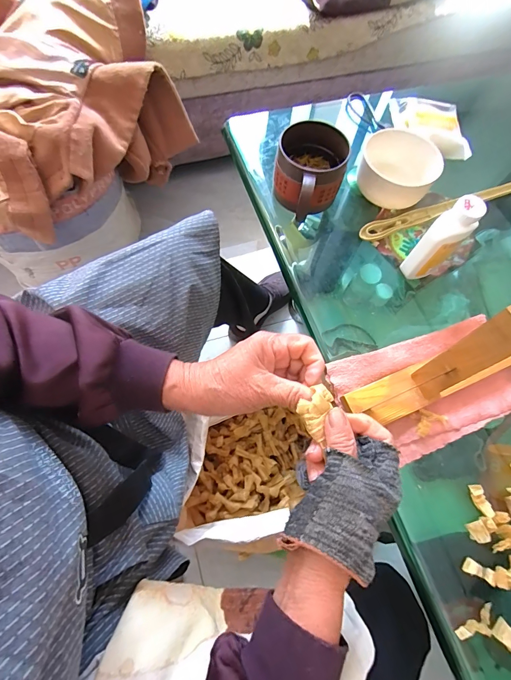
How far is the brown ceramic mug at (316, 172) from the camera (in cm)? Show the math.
Endpoints: (300, 121), (300, 223)
Real span ~ 14.0 cm
Span in pixels = 223 - 121 = 102 px
Focal length ~ 340 px
Distance = focal length * real span / span in pixels = 340 * 14.0 / 102 = 46.7 cm
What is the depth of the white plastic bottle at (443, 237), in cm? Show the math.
Endpoints: (480, 198), (405, 278)
Real span ~ 13.1 cm
Span in pixels = sqrt((480 - 405)**2 + (278 - 198)**2) = 110 px
Distance = focal length * real span / span in pixels = 340 * 13.1 / 110 = 40.5 cm
